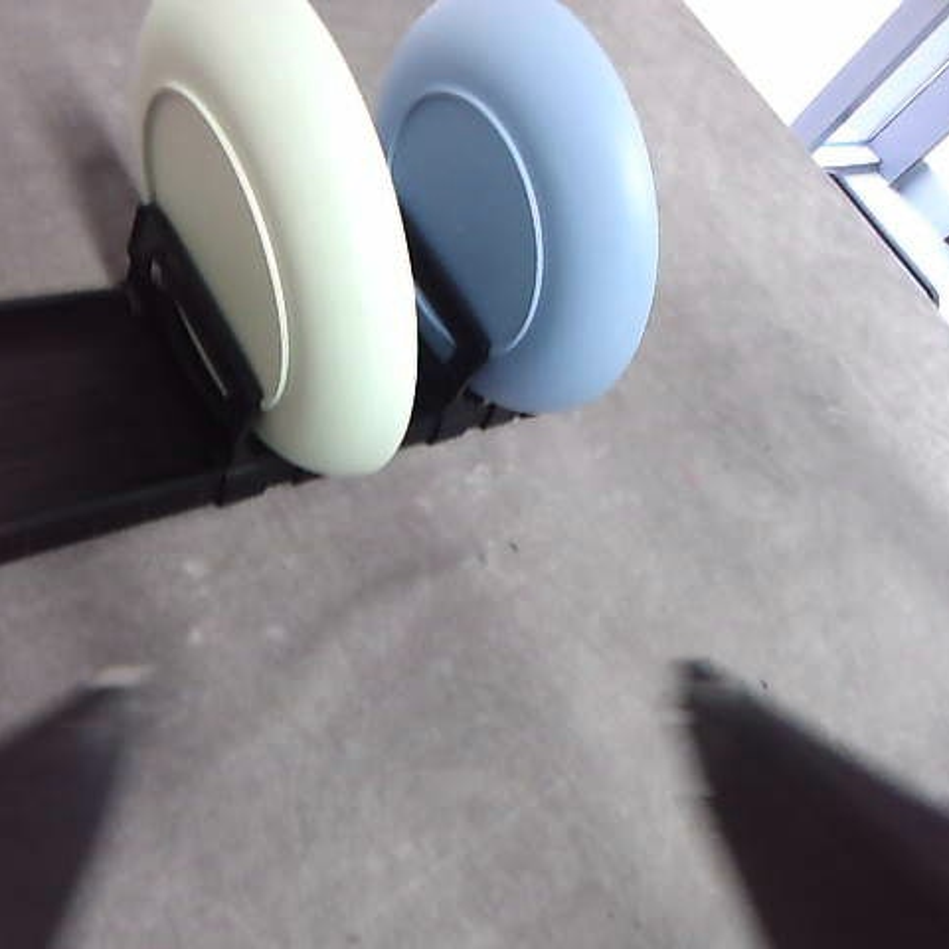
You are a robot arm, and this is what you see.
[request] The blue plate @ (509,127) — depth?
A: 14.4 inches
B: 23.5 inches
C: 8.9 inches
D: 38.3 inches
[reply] A
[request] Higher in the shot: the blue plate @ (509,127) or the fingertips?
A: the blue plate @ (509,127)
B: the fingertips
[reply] A
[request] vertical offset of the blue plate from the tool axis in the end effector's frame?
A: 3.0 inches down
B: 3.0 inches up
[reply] B
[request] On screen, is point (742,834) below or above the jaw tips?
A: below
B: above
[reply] A
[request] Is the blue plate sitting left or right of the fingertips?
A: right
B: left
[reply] A
